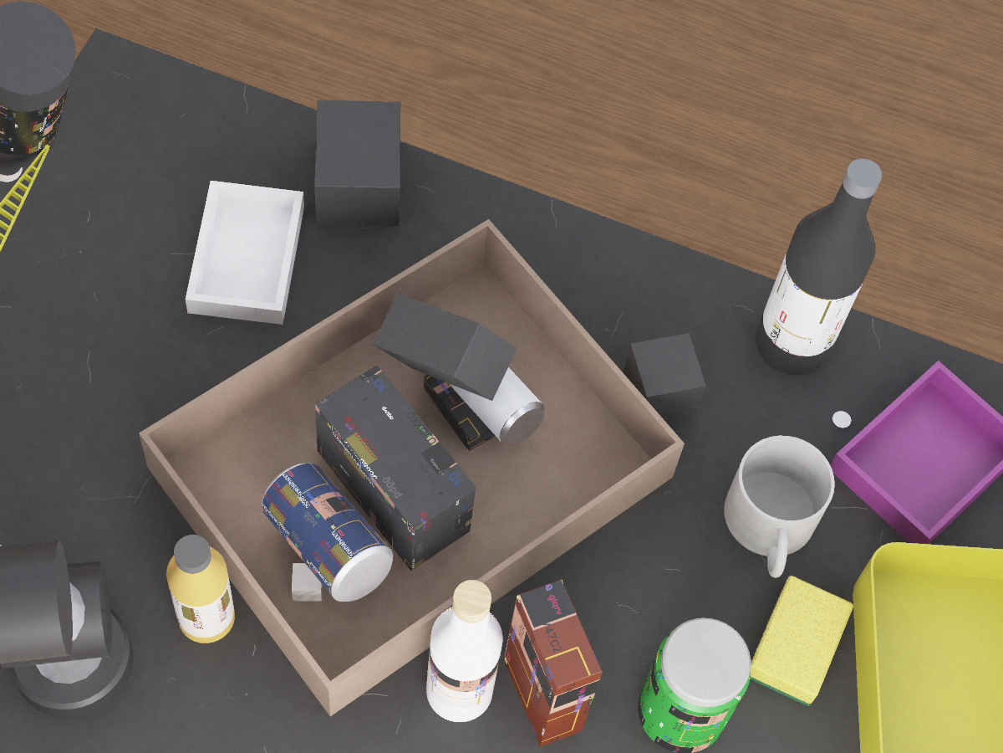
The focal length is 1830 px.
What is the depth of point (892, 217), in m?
2.970
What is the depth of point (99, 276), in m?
1.822
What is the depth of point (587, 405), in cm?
178.7
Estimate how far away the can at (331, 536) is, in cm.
164.5
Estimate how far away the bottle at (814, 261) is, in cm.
162.9
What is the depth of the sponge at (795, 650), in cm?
171.5
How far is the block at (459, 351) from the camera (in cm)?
171.8
